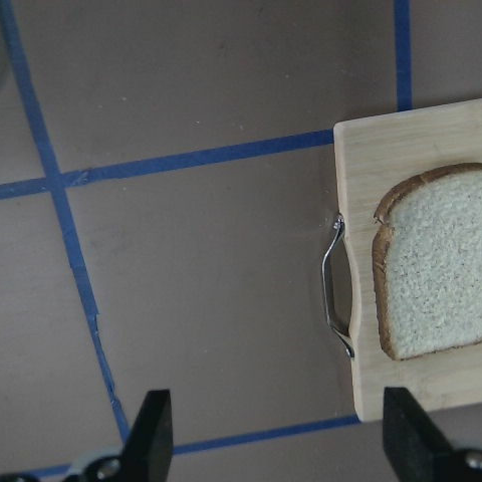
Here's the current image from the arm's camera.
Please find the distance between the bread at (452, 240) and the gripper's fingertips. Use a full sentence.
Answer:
The separation between the fingertips and the bread at (452, 240) measures 22.1 cm.
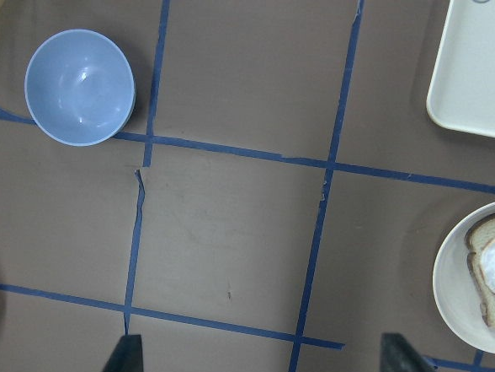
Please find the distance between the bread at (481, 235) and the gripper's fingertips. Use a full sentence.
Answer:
The separation between the fingertips and the bread at (481, 235) measures 44.8 cm.
